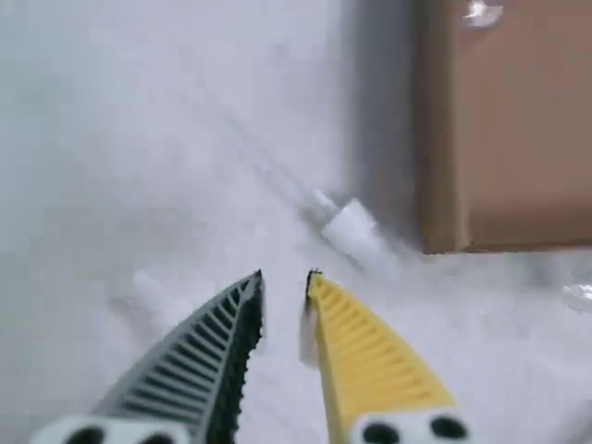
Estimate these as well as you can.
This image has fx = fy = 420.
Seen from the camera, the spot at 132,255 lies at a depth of 20.3cm.
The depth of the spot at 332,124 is 20.2cm.
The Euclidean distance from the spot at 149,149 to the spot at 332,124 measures 8.9cm.
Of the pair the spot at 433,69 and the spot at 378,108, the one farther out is the spot at 378,108.
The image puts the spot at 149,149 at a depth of 20.4cm.
